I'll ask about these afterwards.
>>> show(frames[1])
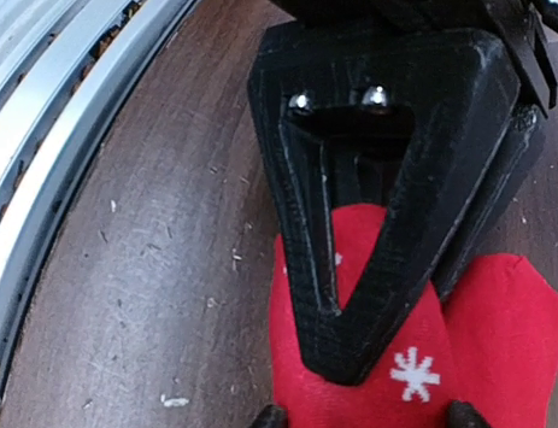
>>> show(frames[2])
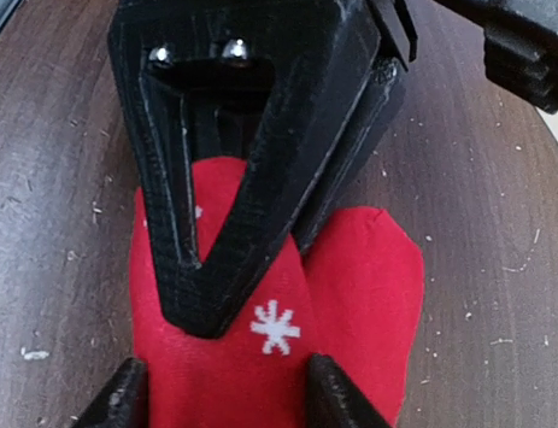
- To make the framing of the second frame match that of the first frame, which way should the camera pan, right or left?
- Left.
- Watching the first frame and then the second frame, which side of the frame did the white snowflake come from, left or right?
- Right.
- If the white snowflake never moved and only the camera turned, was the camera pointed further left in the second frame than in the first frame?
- No.
